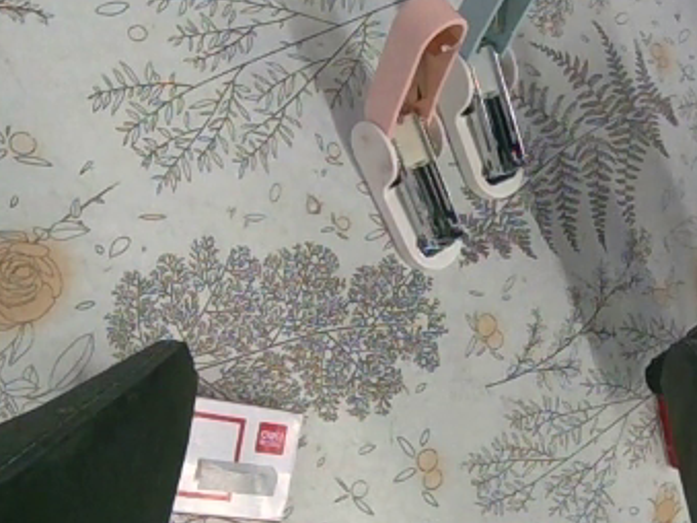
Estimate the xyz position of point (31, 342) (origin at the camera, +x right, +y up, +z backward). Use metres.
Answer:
(-0.098, -0.025, -0.289)

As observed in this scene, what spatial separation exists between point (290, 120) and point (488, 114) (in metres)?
0.082

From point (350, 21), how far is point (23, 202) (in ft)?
0.467

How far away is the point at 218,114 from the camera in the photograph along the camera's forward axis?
32.4 cm

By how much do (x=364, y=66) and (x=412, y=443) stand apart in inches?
5.91

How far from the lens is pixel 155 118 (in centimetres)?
31.3

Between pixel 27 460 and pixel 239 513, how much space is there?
0.698 ft

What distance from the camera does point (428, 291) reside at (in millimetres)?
358

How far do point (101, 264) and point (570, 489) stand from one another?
0.720 feet

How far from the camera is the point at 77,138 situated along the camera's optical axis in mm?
300

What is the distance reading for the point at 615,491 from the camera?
15.51 inches

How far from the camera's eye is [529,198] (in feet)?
1.268

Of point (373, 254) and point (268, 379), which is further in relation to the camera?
point (373, 254)

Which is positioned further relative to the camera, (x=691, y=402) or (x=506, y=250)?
(x=506, y=250)

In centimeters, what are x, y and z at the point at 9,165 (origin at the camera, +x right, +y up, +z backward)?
(-10.6, 3.0, -29.0)

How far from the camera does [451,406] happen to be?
35.8cm

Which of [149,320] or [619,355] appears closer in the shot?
[149,320]

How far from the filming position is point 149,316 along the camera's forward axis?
30.6cm

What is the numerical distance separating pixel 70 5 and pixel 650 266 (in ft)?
0.915

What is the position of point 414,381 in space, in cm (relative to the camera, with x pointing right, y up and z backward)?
(2.7, -4.7, -35.1)

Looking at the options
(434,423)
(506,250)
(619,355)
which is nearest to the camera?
(434,423)

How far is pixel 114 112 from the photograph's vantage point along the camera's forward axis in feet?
1.006

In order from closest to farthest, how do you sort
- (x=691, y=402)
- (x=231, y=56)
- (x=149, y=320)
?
1. (x=691, y=402)
2. (x=149, y=320)
3. (x=231, y=56)
